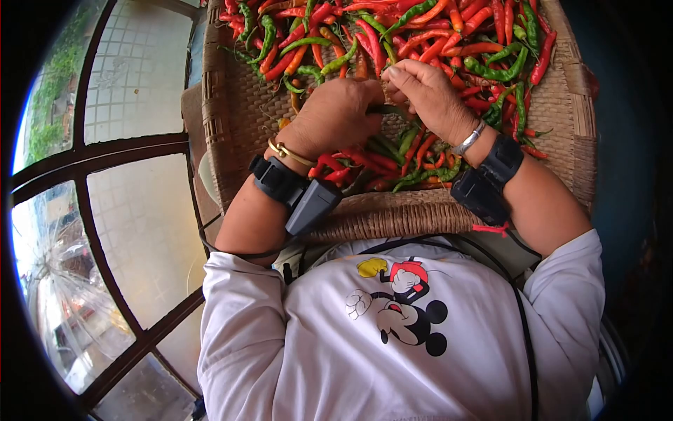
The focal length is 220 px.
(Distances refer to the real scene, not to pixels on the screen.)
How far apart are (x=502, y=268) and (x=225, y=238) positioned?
0.368 meters

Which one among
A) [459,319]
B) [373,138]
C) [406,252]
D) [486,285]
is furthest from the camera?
[373,138]

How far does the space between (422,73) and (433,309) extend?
238mm

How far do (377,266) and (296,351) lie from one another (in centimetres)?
12.5

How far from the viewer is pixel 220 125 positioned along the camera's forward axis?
0.273 meters

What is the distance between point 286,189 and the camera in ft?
0.730

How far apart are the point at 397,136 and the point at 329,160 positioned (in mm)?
110

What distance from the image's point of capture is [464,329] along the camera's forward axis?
0.144 m

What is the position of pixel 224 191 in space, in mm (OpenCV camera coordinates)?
(-171, -19, 283)

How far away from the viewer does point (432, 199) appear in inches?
10.86

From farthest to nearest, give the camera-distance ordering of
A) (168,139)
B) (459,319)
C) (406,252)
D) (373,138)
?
(168,139) > (373,138) > (406,252) > (459,319)

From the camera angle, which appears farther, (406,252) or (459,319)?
(406,252)

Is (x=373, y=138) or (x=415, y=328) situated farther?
(x=373, y=138)

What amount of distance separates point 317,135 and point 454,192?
0.147 m

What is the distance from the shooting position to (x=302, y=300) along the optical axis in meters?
0.206

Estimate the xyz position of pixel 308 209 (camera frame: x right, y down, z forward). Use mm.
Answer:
(-34, 5, 223)

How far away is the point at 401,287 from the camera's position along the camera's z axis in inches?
7.98

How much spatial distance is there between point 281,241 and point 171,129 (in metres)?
1.028

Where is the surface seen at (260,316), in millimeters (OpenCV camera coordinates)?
(-79, 108, 178)

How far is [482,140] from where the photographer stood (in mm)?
174

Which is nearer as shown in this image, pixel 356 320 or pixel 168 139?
pixel 356 320

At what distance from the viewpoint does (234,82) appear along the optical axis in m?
0.282

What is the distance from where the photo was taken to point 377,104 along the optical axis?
249 mm
